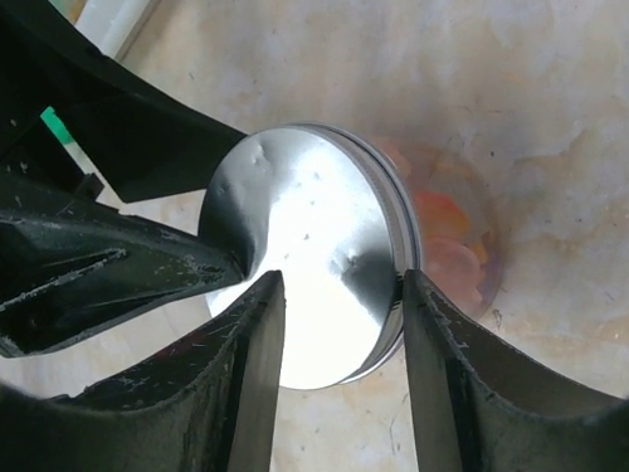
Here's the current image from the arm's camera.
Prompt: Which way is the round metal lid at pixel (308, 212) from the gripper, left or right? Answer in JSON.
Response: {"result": "left"}

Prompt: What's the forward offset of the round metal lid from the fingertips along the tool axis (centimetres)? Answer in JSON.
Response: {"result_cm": 2.2}

